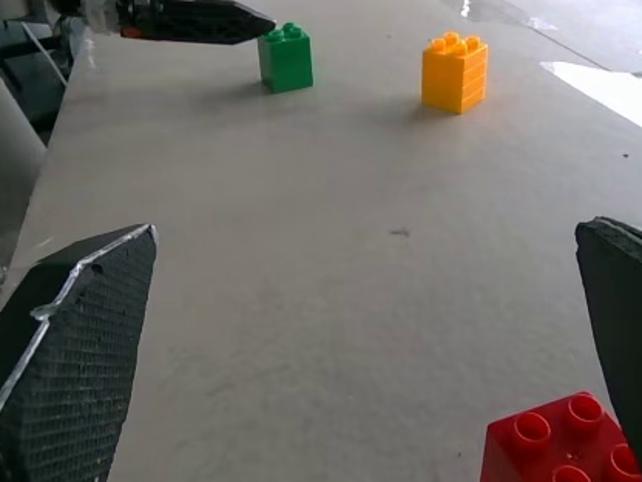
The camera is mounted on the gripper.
To bring the red cube @ (x=560, y=481) to the green cube @ (x=286, y=48), should the robot move it toward the left or the right side of the image?
left
Is a finger opening of 0.7 inches wide enough for the green cube @ (x=286, y=48)?
no
Given that the yellow cube @ (x=454, y=61) won't move, must the green cube @ (x=286, y=48) go left or right to reach it?
right
With the camera as the reference point, is the green cube @ (x=286, y=48) closer or farther than the red cube @ (x=560, y=481)?
farther
Is the yellow cube @ (x=454, y=61) narrow enough to fit between gripper fingers opened all the way to 0.65 inches?
no
In terms of distance from the camera, is the red cube @ (x=560, y=481) closer or farther than the yellow cube @ (x=454, y=61)?
closer
Should the red cube @ (x=560, y=481) go down or up in the frame in order to reach the green cube @ (x=286, y=48)?
up
